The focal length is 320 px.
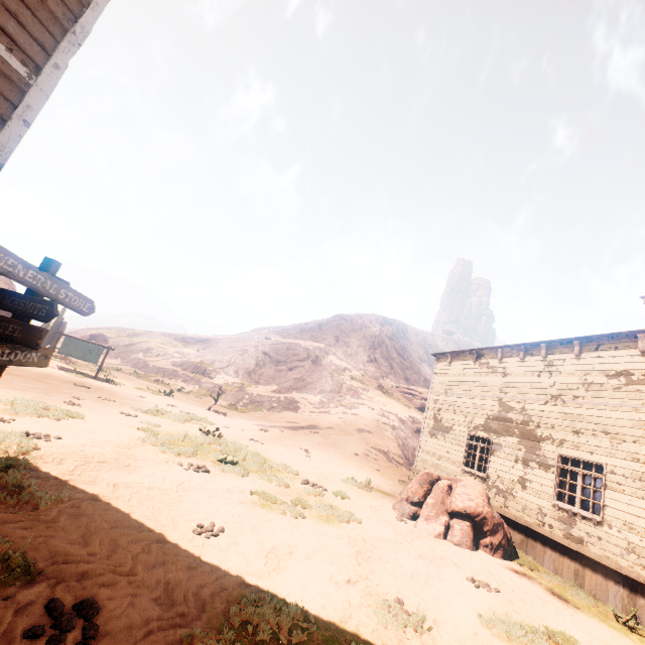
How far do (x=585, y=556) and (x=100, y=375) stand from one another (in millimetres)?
28060

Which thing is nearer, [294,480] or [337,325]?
[294,480]

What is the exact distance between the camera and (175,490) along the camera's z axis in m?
6.93

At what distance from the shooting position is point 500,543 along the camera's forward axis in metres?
9.35

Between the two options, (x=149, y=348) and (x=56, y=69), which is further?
(x=149, y=348)

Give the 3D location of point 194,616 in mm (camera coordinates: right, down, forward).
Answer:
(-1437, 3286, 3607)

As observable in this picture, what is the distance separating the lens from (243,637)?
3.53 meters

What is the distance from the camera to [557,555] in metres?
9.41

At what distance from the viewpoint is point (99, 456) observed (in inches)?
287

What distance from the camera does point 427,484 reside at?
1091 centimetres

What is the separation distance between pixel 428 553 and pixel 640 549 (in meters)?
5.07

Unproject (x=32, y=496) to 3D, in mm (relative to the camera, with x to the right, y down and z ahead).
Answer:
(-4278, 2567, 4762)

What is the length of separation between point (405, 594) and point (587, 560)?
6.76 m

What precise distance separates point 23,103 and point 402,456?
80.7 ft

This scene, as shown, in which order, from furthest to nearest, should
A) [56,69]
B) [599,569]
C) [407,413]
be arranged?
1. [407,413]
2. [599,569]
3. [56,69]

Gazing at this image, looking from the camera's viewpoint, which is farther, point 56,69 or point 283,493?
point 283,493

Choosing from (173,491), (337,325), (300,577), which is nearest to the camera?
(300,577)

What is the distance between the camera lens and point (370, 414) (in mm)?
29812

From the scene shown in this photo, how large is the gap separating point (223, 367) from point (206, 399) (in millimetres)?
11324

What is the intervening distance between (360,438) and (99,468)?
1920 cm

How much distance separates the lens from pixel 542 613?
6.47 meters

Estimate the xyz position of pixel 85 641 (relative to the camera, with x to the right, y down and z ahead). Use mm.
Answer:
(-2090, 2809, 2840)

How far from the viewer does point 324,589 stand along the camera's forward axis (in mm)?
4969
